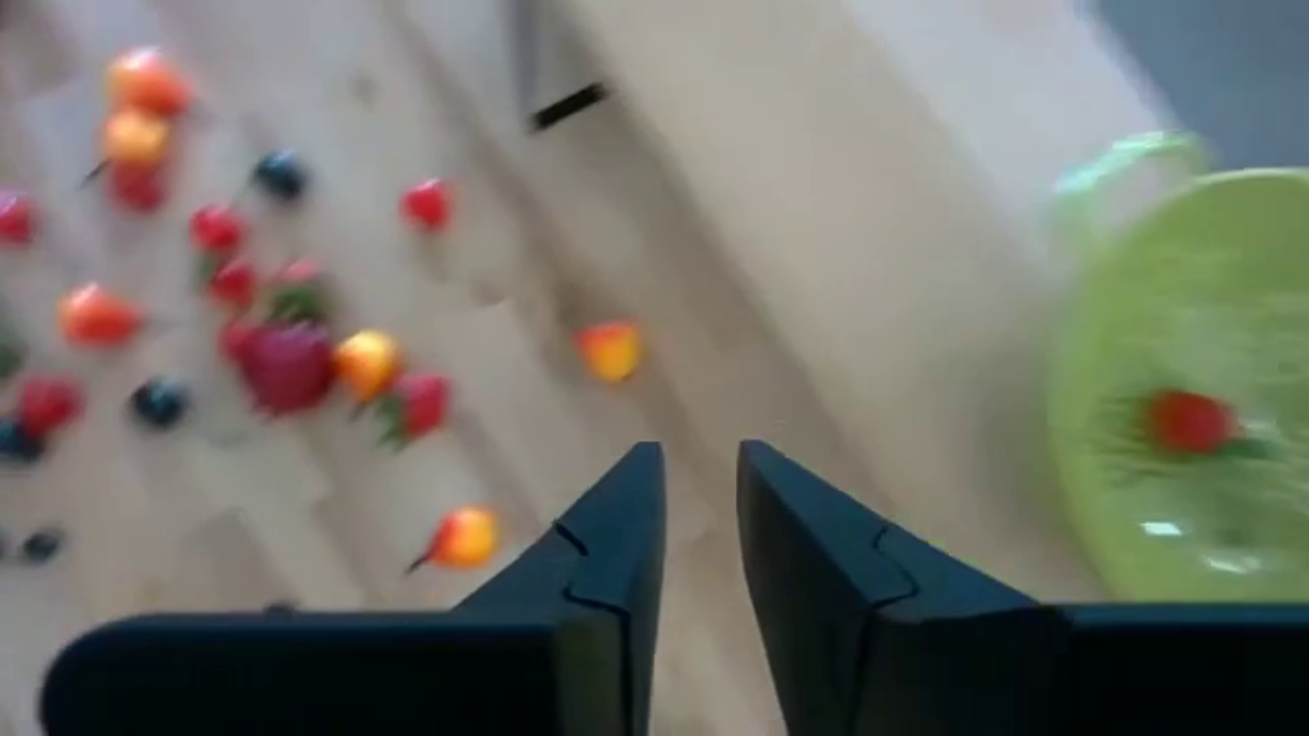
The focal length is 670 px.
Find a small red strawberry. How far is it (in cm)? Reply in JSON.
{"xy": [416, 401], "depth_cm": 34.1}
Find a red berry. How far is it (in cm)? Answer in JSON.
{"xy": [215, 221], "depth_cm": 35.7}
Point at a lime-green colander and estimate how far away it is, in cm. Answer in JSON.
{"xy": [1189, 305], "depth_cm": 23.8}
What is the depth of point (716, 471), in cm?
38.0
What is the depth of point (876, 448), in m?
0.242
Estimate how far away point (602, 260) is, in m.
0.394
